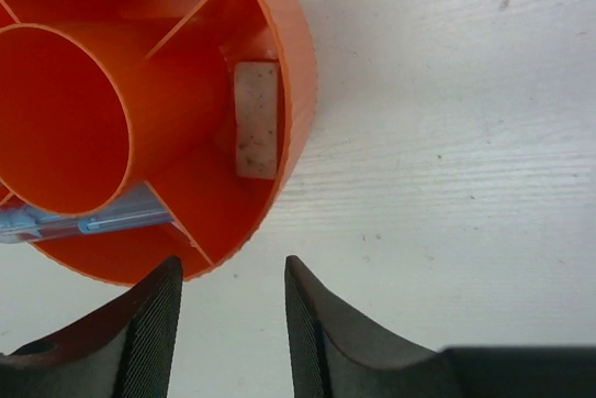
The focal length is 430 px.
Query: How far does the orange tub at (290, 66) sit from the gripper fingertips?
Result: ~74 mm
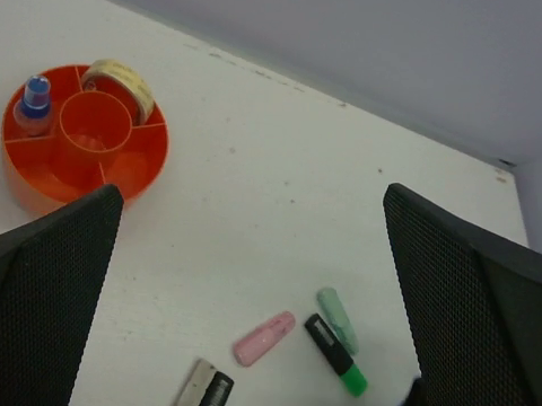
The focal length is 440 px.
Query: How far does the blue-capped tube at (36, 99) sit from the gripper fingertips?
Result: ~268 mm
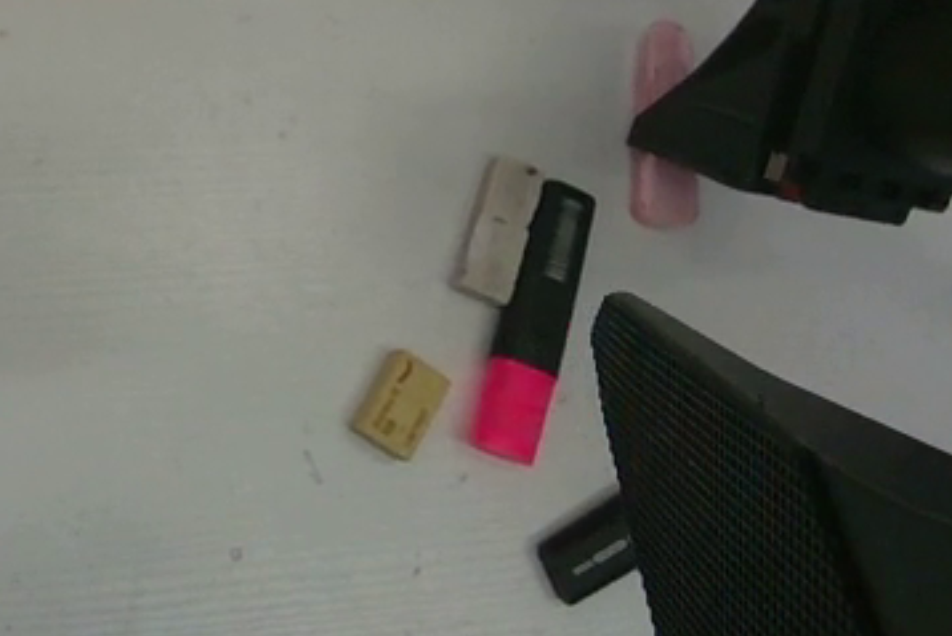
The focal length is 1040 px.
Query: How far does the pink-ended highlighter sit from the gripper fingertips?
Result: ~245 mm
